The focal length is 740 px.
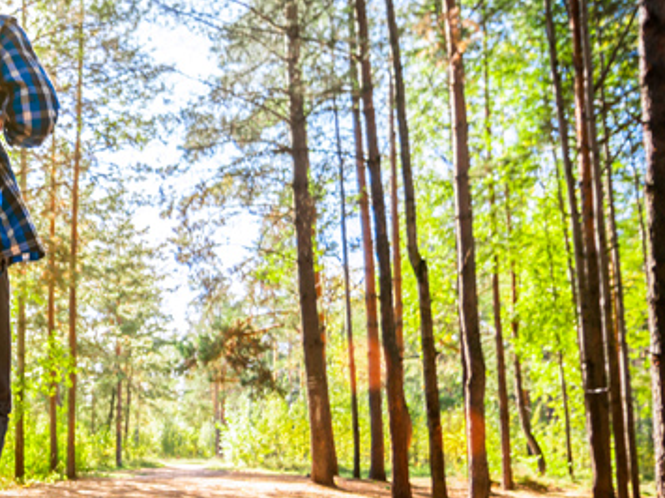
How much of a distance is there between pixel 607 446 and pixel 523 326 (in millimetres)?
10453

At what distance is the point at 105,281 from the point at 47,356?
17.5 feet

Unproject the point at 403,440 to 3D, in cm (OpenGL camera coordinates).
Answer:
(83, -253, -1043)

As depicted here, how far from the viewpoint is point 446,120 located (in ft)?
68.5

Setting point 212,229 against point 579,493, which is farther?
point 579,493

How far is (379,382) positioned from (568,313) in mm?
5308

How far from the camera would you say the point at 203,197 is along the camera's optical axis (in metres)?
14.1

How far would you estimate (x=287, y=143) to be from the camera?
14.8 m

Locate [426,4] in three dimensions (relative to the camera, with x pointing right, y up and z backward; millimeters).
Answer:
(1521, 4273, -13181)

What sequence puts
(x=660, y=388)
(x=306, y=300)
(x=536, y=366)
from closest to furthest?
1. (x=660, y=388)
2. (x=306, y=300)
3. (x=536, y=366)

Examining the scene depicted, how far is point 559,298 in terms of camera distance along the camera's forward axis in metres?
20.7

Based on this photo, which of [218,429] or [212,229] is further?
[218,429]

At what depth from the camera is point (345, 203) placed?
20.8 meters

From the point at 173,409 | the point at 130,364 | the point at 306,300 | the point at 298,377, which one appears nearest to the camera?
the point at 306,300

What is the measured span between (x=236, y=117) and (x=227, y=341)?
6.42 meters

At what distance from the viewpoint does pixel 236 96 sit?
482 inches

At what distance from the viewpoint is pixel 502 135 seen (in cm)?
2031

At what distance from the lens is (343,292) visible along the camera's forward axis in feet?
78.0

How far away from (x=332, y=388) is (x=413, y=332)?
9.63 metres

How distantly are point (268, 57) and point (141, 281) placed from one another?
10279mm

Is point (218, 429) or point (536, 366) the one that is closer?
point (536, 366)

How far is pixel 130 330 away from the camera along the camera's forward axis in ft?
98.0

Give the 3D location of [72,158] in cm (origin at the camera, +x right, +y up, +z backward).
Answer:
(-590, 205, -1575)
